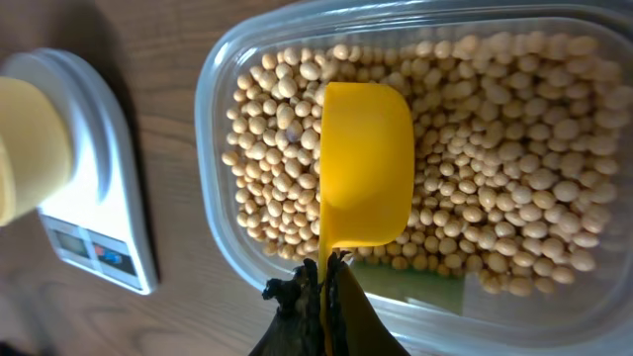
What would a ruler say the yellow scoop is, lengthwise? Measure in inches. about 2.1 inches
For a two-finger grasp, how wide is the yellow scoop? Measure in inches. about 1.2 inches
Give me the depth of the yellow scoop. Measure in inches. about 4.0 inches
